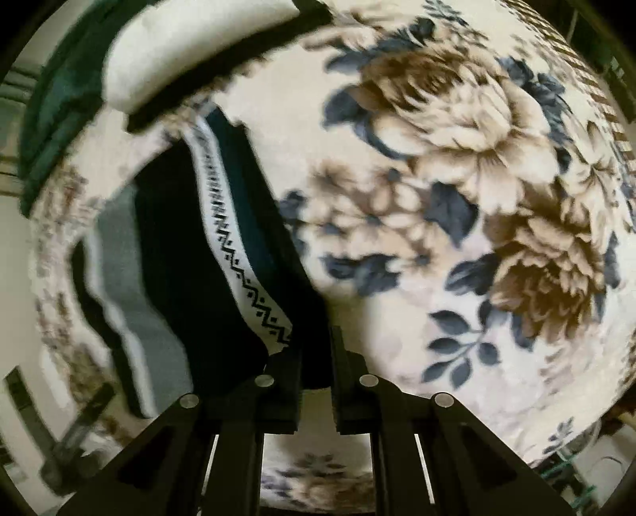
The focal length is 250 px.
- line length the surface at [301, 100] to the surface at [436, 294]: 14.9cm.
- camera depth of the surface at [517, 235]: 9.6cm.
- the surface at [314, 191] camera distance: 13.5cm.
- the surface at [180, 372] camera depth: 15.6cm.
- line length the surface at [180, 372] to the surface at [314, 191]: 16.3cm.
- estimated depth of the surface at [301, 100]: 13.6cm.
